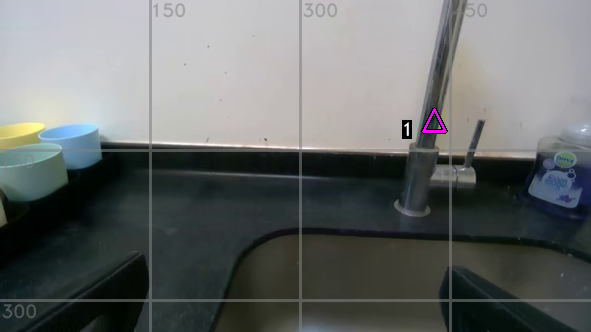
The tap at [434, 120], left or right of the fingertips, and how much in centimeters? It comes to 16.7 centimeters right.
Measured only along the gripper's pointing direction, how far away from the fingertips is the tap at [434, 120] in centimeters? About 28.8 centimeters, forward only.
